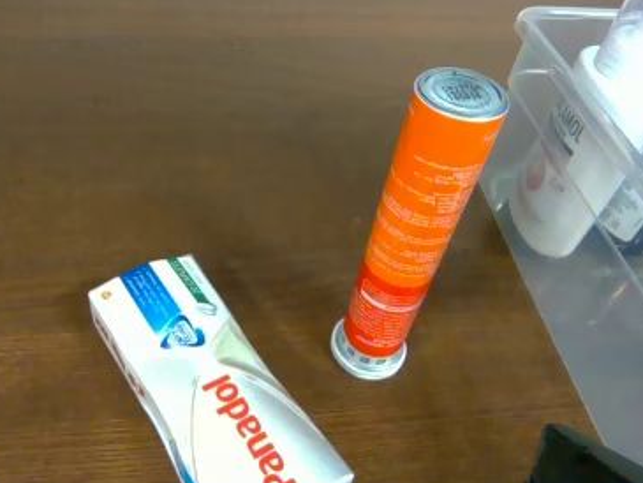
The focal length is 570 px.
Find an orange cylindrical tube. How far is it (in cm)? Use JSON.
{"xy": [460, 103], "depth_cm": 16.0}
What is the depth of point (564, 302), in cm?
27.8
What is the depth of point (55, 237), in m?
0.302
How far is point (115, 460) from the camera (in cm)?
22.4
